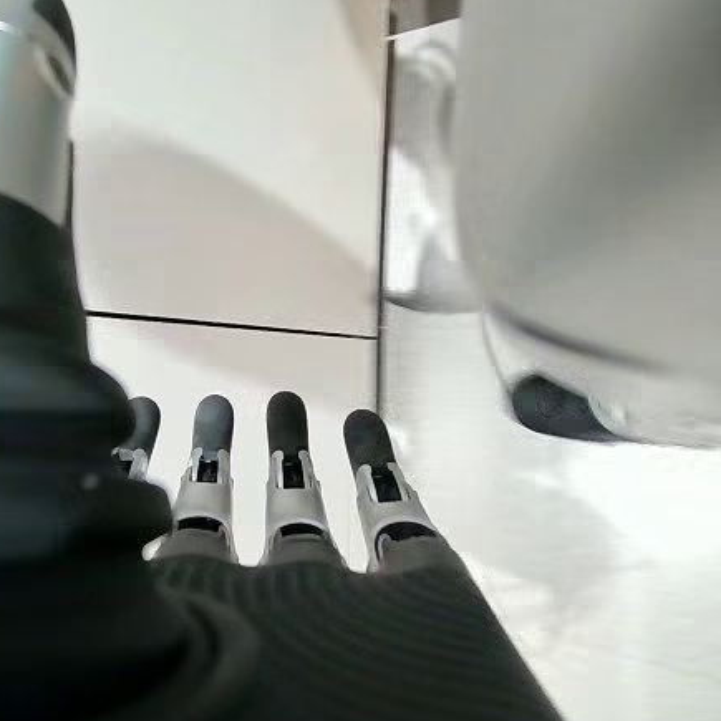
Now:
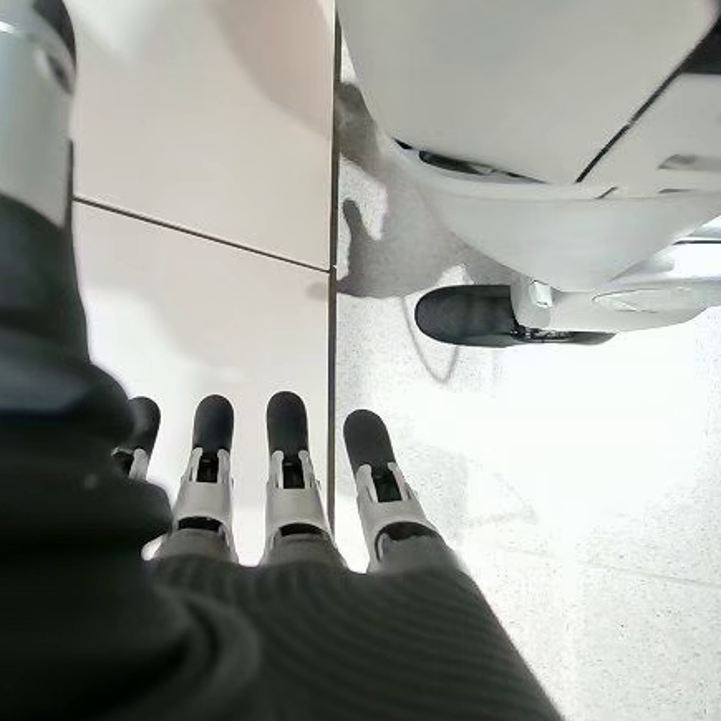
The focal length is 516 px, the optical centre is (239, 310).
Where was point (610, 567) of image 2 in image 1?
[678, 671]
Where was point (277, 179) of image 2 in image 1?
[318, 257]
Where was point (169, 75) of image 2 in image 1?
[210, 187]
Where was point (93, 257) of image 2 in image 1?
[133, 365]
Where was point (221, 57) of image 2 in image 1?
[261, 157]
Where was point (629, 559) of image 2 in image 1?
[698, 663]
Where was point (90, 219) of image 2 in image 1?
[131, 332]
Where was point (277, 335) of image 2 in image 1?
[317, 408]
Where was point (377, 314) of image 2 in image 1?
[424, 380]
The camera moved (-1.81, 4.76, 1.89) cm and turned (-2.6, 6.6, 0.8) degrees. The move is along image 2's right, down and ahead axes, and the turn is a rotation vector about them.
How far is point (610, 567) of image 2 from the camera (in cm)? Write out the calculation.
In image 1: (678, 671)
Lens distortion: too large to triangulate
Depth by eye ~ 51.9 cm
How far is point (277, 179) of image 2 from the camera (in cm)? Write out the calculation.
In image 1: (318, 257)
Lens distortion: small
Corrected for the turn = (318, 257) rotated by (2.6, -6.6, -0.8) degrees = (257, 233)
Disparity in y = 233 - 179 = 54 px
Pixels from centre = 233 - 310 = -77 px
Depth = (focal length * move down - pixels from centre * move ahead) / disparity = (516 * 4.76 - (-77) * 1.89) / 54 = (2456.16 - (-145.53)) / 54 = 2601.69 / 54 = 48.2 cm
